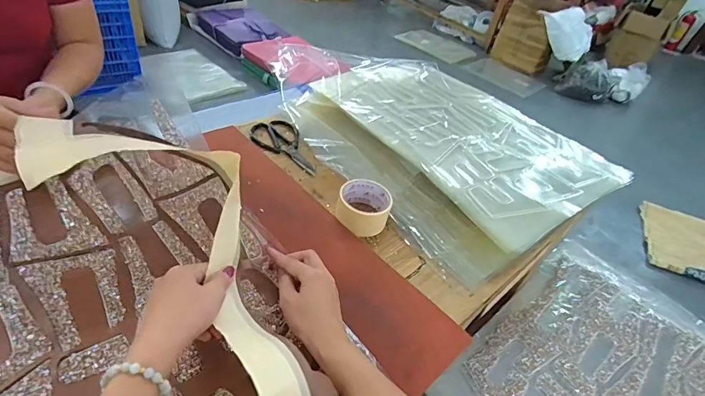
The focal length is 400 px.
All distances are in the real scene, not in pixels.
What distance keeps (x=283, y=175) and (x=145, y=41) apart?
2168 mm

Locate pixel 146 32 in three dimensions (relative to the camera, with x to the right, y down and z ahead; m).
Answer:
(-1.202, -0.965, 2.351)

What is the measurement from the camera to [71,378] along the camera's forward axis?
0.41 m

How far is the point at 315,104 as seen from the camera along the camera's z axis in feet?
2.85

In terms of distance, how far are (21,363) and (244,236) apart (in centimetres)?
26.0

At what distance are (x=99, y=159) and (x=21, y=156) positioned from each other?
0.16 m

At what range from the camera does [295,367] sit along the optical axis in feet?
1.21

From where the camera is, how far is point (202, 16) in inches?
97.42

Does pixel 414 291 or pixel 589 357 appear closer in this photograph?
pixel 414 291

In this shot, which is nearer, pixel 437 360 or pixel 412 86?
pixel 437 360

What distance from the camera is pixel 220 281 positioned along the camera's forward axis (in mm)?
420

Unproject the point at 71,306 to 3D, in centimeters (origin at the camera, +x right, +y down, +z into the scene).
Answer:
(-32.7, 12.6, 47.0)

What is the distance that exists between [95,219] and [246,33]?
2163mm

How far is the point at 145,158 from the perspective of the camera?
569 millimetres

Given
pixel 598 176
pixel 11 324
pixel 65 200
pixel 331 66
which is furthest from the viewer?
pixel 331 66

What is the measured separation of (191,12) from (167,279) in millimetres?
2552

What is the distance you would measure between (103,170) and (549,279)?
85.5 cm

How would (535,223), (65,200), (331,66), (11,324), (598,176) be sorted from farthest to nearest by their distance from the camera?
(331,66) → (598,176) → (535,223) → (65,200) → (11,324)

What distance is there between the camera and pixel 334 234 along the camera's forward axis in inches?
25.10

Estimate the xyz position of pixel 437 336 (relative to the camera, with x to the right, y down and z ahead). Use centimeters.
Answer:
(11.2, 18.1, 52.8)

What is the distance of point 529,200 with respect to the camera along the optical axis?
2.232 ft

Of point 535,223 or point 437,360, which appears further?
point 535,223

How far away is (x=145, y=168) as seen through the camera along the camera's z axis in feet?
1.88
